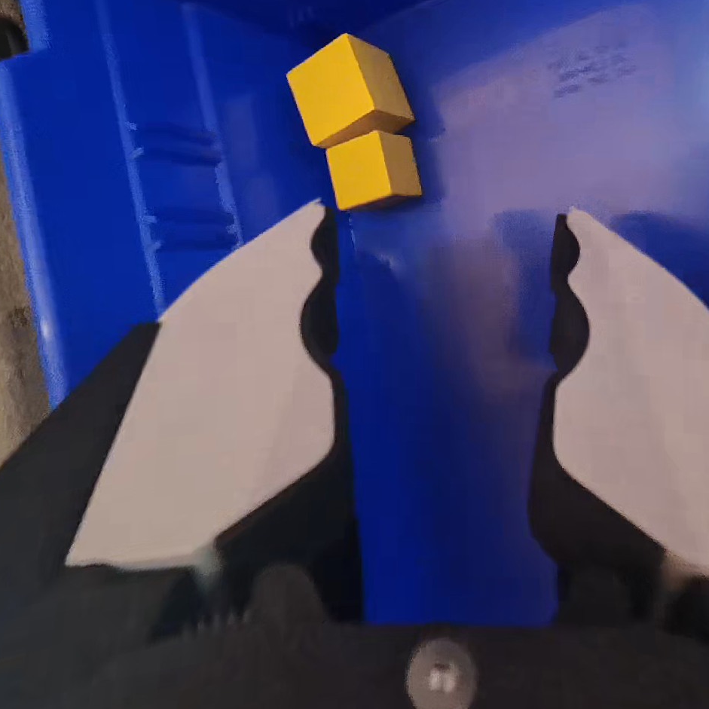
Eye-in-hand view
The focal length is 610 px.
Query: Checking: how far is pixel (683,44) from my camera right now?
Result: 13.8 centimetres
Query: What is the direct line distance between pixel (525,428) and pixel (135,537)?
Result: 14.1 centimetres
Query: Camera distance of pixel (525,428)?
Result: 18.9 centimetres
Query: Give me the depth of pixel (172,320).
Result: 9.7 centimetres
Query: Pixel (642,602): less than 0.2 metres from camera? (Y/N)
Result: Y
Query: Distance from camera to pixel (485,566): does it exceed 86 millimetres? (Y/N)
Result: Y
